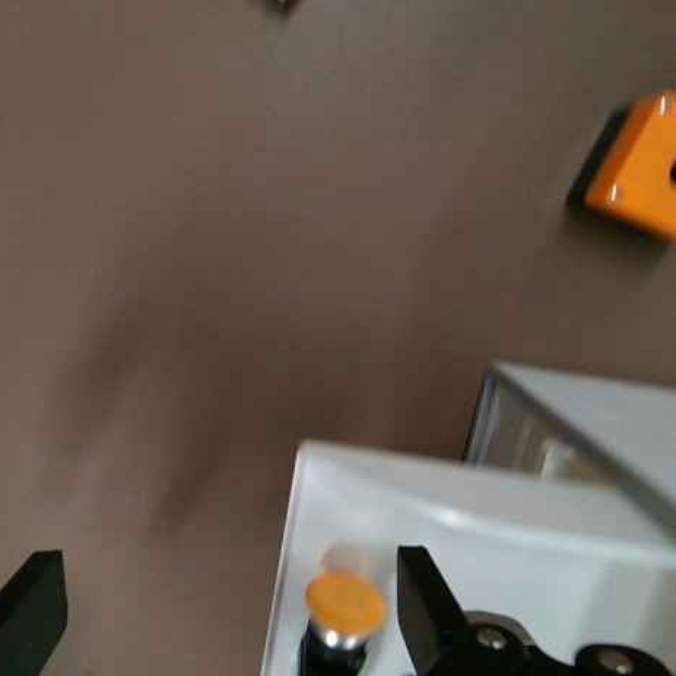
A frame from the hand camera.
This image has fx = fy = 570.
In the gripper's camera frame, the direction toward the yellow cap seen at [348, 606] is down.
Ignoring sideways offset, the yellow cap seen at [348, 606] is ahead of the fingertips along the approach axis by 88 mm.
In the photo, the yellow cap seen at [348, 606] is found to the right of the gripper.
